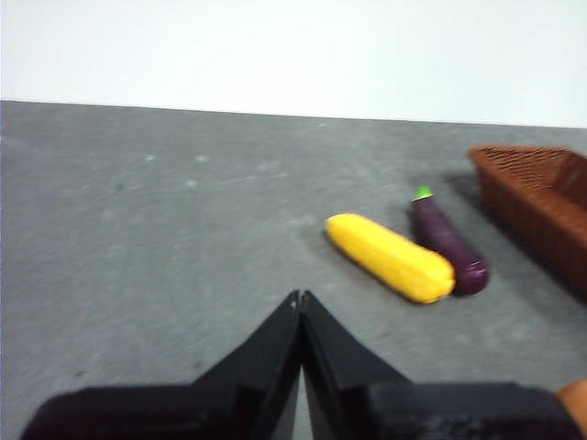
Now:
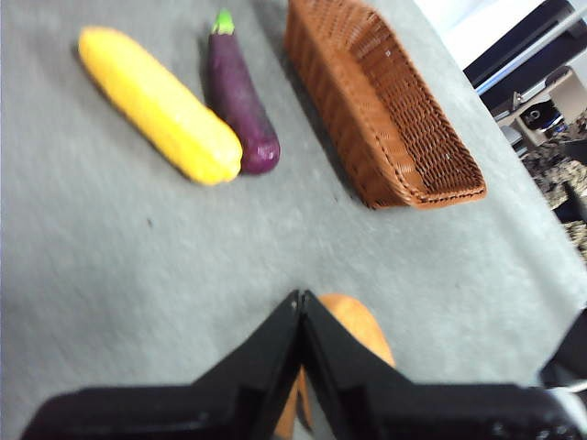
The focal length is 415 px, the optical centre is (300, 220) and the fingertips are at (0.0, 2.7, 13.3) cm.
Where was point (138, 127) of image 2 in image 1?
[368, 269]
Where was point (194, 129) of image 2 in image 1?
[409, 257]
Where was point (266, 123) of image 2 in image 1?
[471, 248]
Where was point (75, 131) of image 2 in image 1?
[328, 278]
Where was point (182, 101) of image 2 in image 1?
[396, 242]
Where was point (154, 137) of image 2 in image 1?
[380, 272]
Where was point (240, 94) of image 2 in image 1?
[444, 233]
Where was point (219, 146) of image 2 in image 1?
[429, 265]
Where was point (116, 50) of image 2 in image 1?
[349, 221]
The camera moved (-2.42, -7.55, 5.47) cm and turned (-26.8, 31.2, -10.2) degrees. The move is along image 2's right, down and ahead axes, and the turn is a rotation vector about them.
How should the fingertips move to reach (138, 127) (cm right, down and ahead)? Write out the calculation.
Match in image 1: (368, 269)
Lens distortion: small
Without the rotation = (368, 269) rotated by (26.8, -31.2, 10.2) degrees = (135, 51)
Parallax in y = 51 - 127 = -76 px
Pixels from centre = 51 - 220 = -169 px
Depth = (focal length * move down - pixels from centre * move ahead) / parallax = (415 * (-7.55) - (-169) * 5.47) / (-76) = (-3133.25 - (-924.43)) / (-76) = -2208.82 / (-76) = 29.1 cm
Right of the camera = (x - centre x) * depth / focal length = (138 - 300) * 29.1 / 415 = -11.4 cm
Down from the camera = (y - centre y) * depth / focal length = (127 - 220) * 29.1 / 415 = -6.5 cm
From the fingertips = (right, down, depth) - fingertips = (-11.4, -6.5, 29.1) - (0.0, 2.7, 13.3) = (-11.4, -9.2, 15.8) cm
Between the fingers? no
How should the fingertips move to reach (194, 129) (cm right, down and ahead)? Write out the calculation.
Match in image 1: (409, 257)
Lens distortion: small
Without the rotation = (409, 257) rotated by (26.8, -31.2, 10.2) degrees = (184, 49)
Parallax in y = 49 - 129 = -80 px
Pixels from centre = 49 - 220 = -171 px
Depth = (focal length * move down - pixels from centre * move ahead) / parallax = (415 * (-7.55) - (-171) * 5.47) / (-80) = (-3133.25 - (-935.37)) / (-80) = -2197.88 / (-80) = 27.5 cm
Right of the camera = (x - centre x) * depth / focal length = (194 - 300) * 27.5 / 415 = -7.0 cm
Down from the camera = (y - centre y) * depth / focal length = (129 - 220) * 27.5 / 415 = -6.0 cm
From the fingertips = (right, down, depth) - fingertips = (-7.0, -6.0, 27.5) - (0.0, 2.7, 13.3) = (-7.0, -8.7, 14.2) cm
Between the fingers? no
